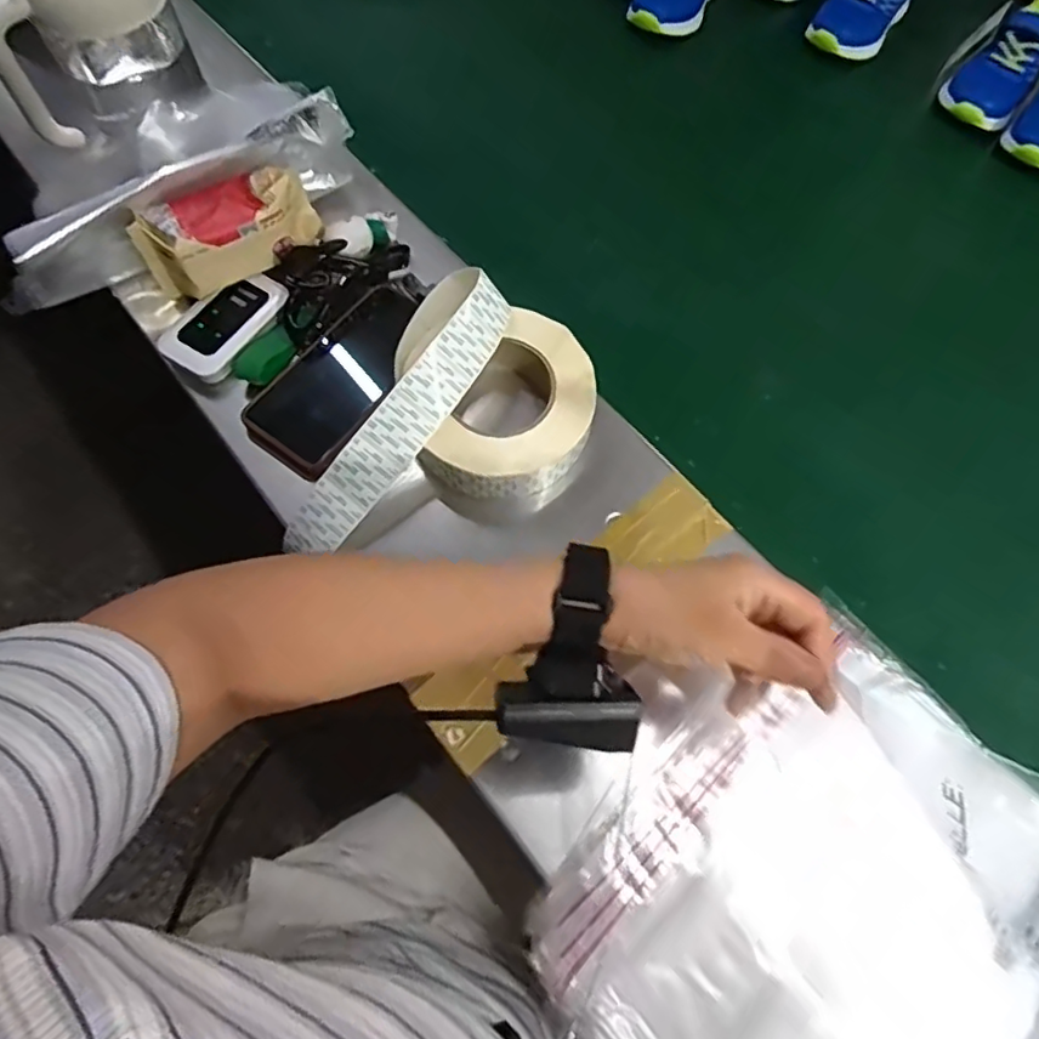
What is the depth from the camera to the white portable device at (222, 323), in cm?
53.9
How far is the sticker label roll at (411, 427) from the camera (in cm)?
47.6
